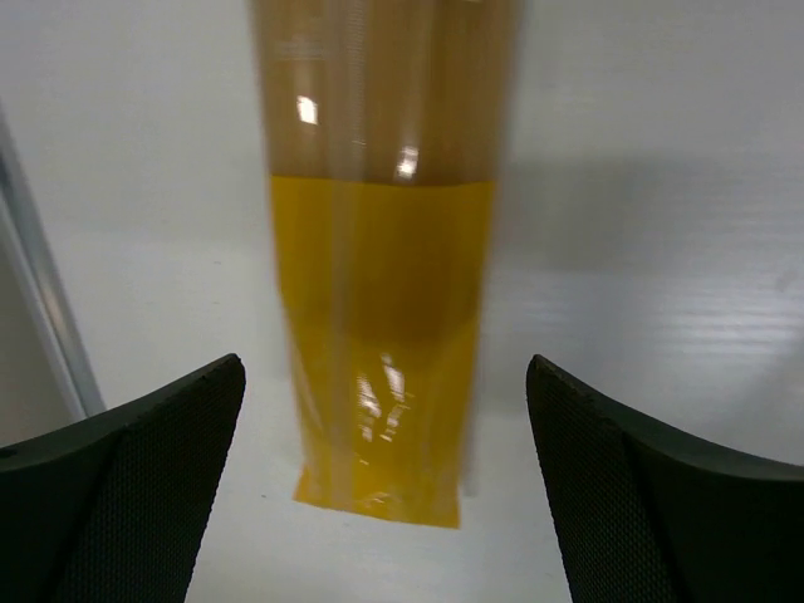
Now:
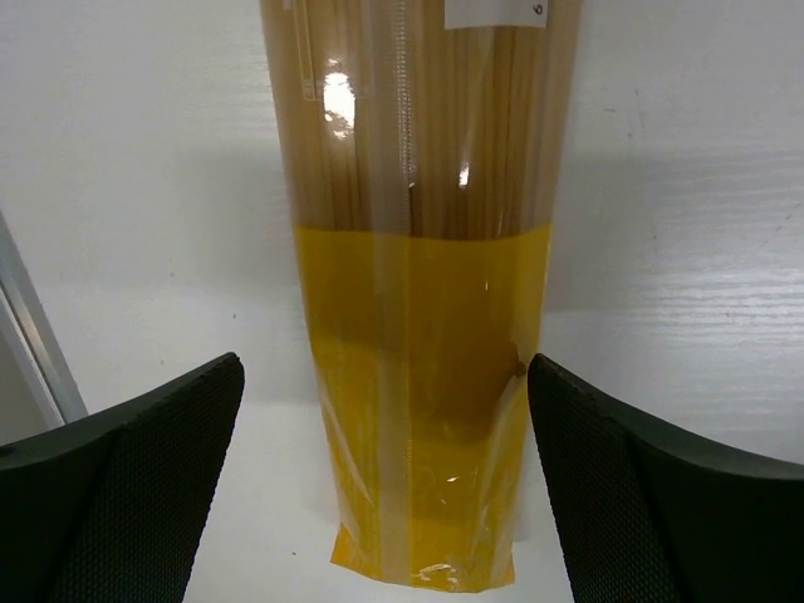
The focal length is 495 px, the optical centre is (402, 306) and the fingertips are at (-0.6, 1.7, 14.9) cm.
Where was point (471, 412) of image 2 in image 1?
[412, 353]
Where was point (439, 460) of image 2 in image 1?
[382, 397]
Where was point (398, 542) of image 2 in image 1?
[344, 471]
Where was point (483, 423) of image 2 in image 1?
[425, 362]
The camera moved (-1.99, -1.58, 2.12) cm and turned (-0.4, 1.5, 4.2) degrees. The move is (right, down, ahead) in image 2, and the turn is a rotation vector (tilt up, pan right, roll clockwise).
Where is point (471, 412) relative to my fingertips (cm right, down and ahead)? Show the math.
In image 1: (412, 353)
Lens distortion: small
With the camera's turn undone = (412, 353) rotated by (0.4, -1.5, -4.2) degrees = (402, 349)
Disparity in x = 402 - 471 = -69 px
Pixels from centre = 402 - 402 = 0 px
Depth = (focal length * move right - pixels from centre * move ahead) / disparity = (495 * (-1.99) - 0 * 2.12) / (-69) = (-985.05 - 0) / (-69) = -985.05 / (-69) = 14.3 cm
Right of the camera = (x - centre x) * depth / focal length = (471 - 402) * 14.3 / 495 = 2.0 cm
Down from the camera = (y - centre y) * depth / focal length = (412 - 306) * 14.3 / 495 = 3.1 cm
From the fingertips = (right, down, depth) - fingertips = (2.0, 3.1, 14.3) - (-0.6, 1.7, 14.9) = (2.6, 1.4, -0.6) cm
Between the fingers? maybe
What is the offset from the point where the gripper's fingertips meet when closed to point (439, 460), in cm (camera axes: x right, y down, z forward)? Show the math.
In image 1: (382, 397)
Lens distortion: small
With the camera's turn undone = (382, 397) rotated by (0.4, -1.5, -4.2) degrees = (376, 395)
Disparity in y = 395 - 460 = -65 px
Pixels from centre = 395 - 306 = 89 px
Depth = (focal length * move down - pixels from centre * move ahead) / disparity = (495 * (-1.58) - 89 * 2.12) / (-65) = (-782.1 - 188.68) / (-65) = -970.78 / (-65) = 14.9 cm
Right of the camera = (x - centre x) * depth / focal length = (439 - 402) * 14.9 / 495 = 1.1 cm
Down from the camera = (y - centre y) * depth / focal length = (460 - 306) * 14.9 / 495 = 4.6 cm
From the fingertips = (right, down, depth) - fingertips = (1.1, 4.6, 14.9) - (-0.6, 1.7, 14.9) = (1.7, 2.9, 0.0) cm
Between the fingers? no
